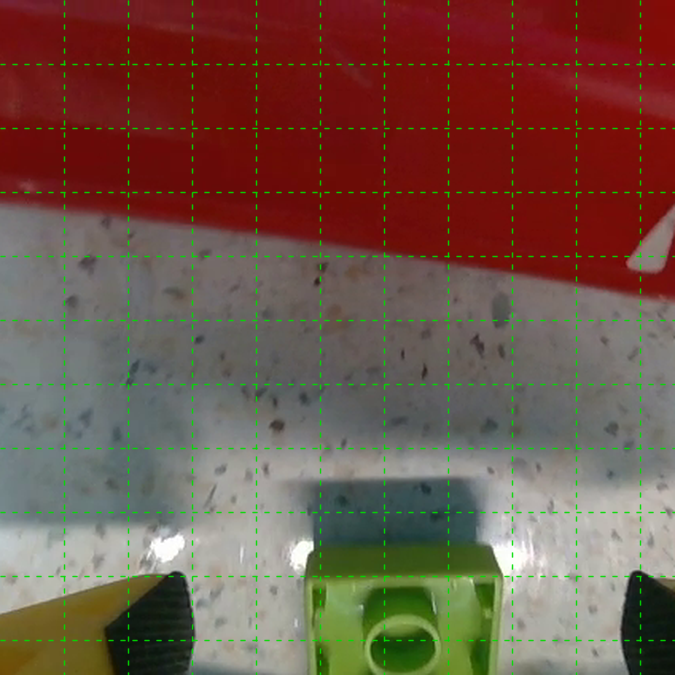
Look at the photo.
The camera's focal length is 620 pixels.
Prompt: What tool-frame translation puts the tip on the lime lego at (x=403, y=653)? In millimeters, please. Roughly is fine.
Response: 1 mm left, 16 mm down and 5 mm forward

